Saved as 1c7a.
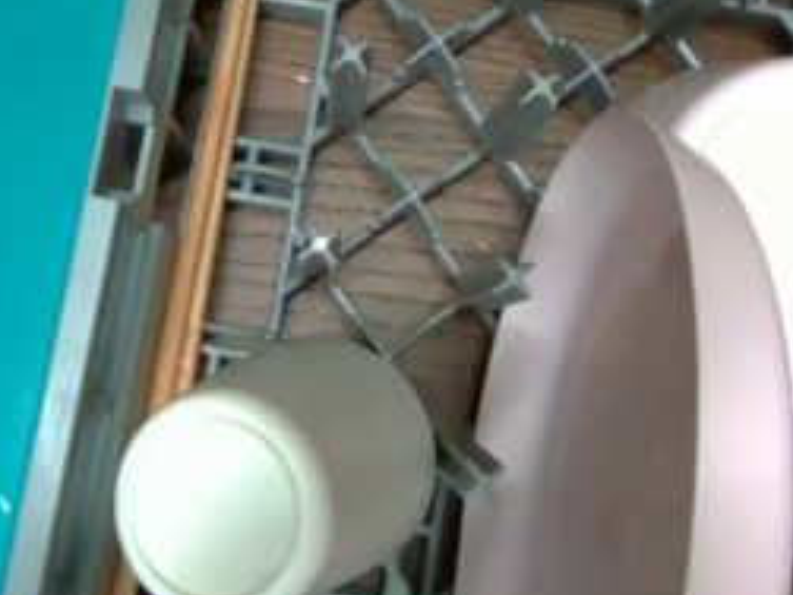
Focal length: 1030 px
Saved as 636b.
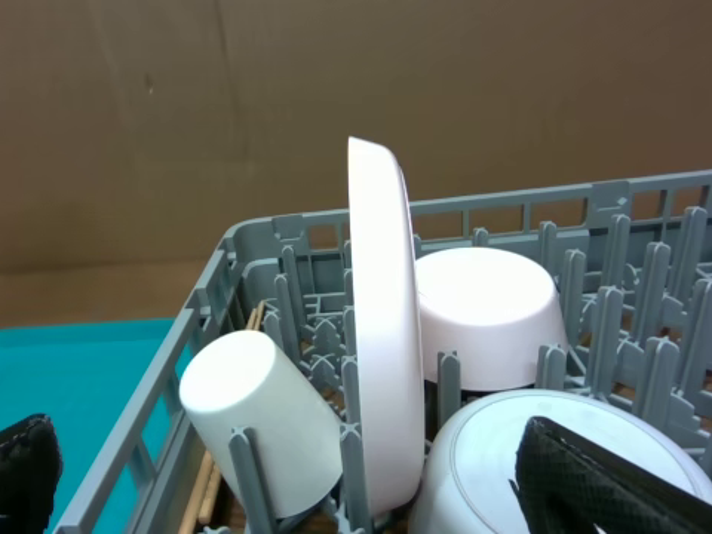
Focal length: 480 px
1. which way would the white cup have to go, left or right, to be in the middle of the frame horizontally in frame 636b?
right
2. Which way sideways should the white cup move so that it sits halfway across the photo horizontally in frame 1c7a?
right
